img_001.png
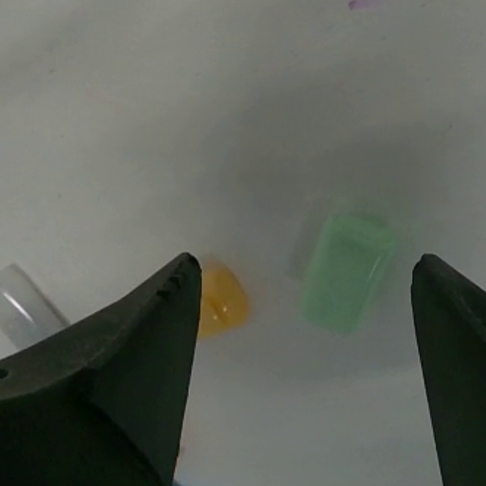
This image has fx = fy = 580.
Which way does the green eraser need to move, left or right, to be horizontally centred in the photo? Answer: Left.
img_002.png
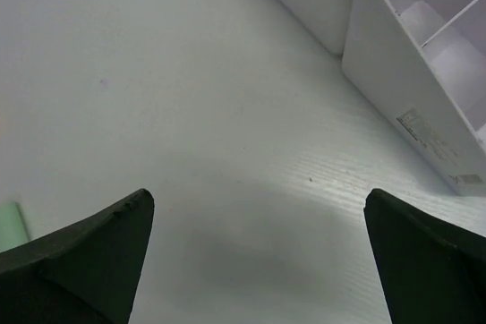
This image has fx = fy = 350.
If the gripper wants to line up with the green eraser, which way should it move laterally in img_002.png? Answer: Left.
